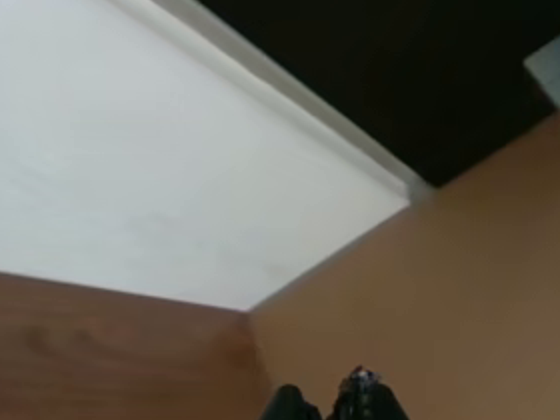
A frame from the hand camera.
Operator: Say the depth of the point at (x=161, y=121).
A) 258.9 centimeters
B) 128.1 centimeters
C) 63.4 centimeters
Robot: C)
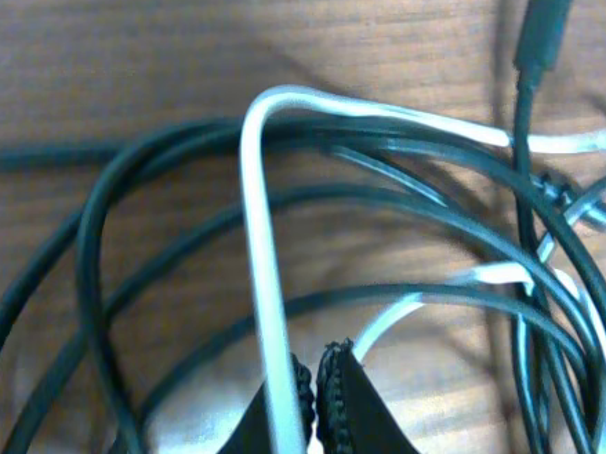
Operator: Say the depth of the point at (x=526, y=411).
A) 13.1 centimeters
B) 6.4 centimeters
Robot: A)
